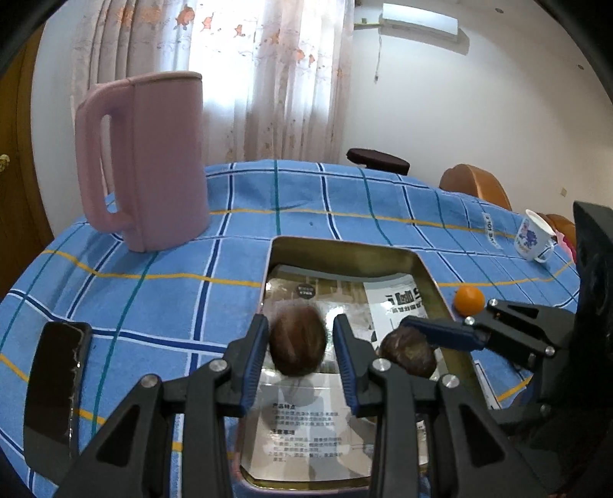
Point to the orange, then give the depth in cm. (468, 301), 20 cm
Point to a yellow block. I don't see any yellow block in this image.
